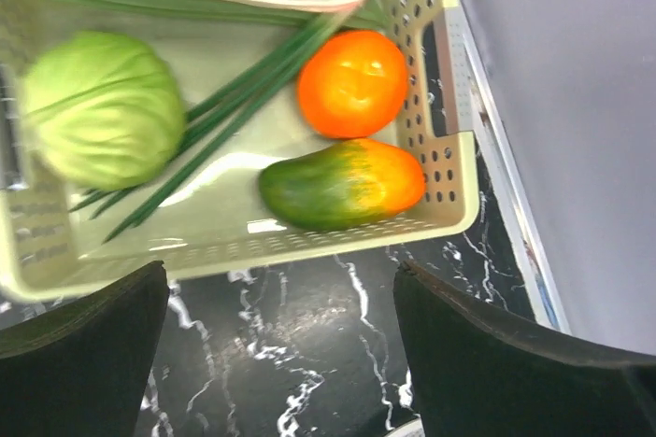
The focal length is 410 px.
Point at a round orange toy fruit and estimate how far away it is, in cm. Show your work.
Position in the image: (354, 75)
Endpoints: (297, 84), (406, 84)
Size in the image = 406 - 297 = 109 px
Real size ~ 7.8 cm
Distance = focal length * real size / size in the image = 410 * 7.8 / 109 = 29.3 cm
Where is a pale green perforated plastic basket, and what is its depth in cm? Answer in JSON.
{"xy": [213, 233], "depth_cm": 32.0}
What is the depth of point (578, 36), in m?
0.289
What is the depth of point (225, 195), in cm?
32.0
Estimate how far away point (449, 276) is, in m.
0.357
